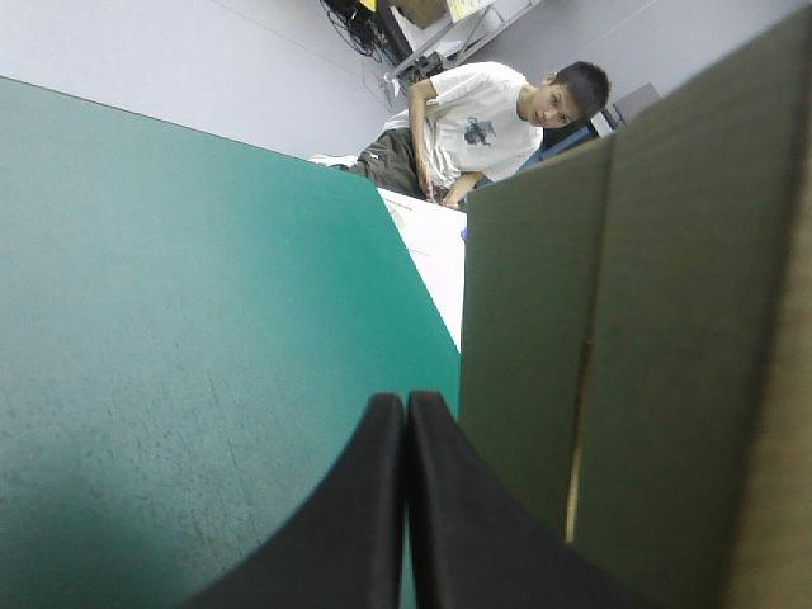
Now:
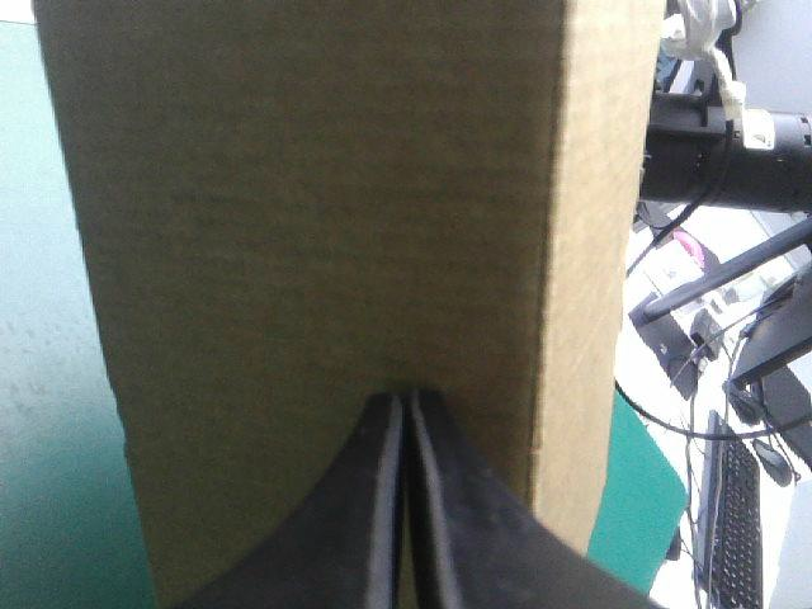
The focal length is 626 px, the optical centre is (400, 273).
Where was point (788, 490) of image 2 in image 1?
out of view
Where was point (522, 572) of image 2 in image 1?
on the gripper
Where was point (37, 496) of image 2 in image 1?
out of view
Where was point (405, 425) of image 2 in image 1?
on the gripper
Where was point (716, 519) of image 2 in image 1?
out of view
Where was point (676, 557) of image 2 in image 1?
out of view
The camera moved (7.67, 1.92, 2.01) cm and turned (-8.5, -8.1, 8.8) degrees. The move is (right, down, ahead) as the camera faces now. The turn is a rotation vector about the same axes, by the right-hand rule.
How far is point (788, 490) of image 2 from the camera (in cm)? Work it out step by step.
Match in image 1: out of view, so can't triangulate
Estimated depth ≈ 107.8 cm
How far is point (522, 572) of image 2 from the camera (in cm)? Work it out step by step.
Match in image 1: it moves with the camera, so can't triangulate
Estimated depth ≈ 6.3 cm
